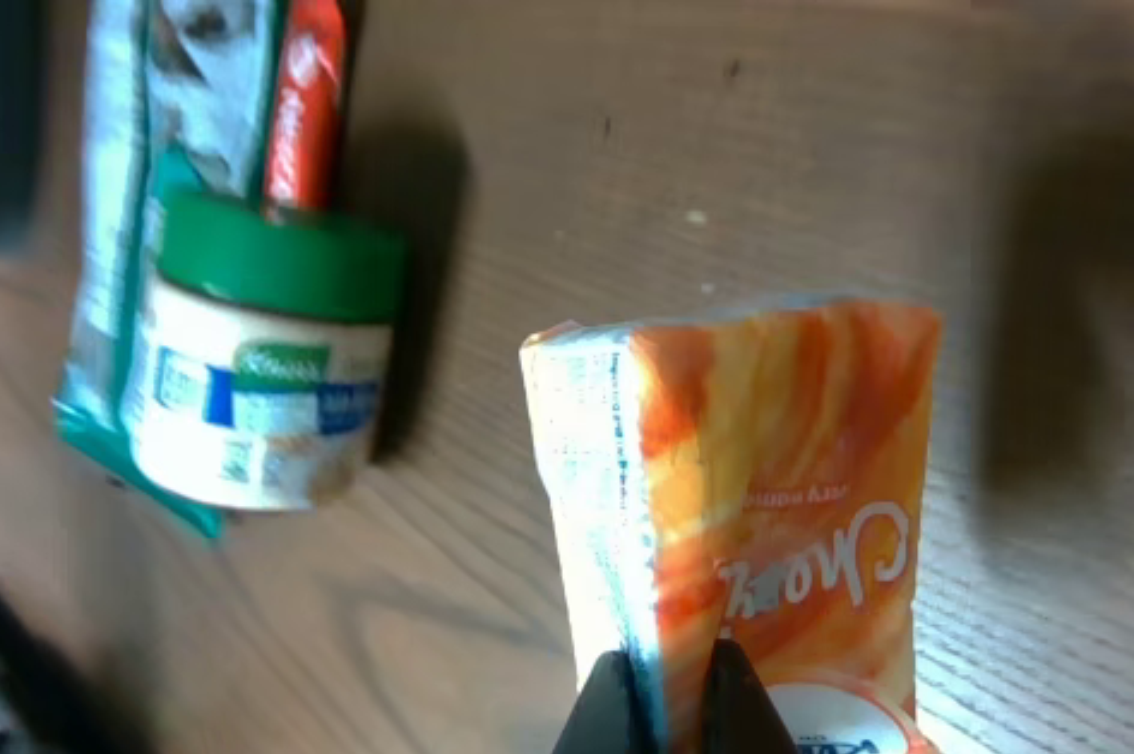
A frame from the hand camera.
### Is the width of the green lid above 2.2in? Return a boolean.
false

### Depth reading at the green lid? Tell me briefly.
That's 8.1in.

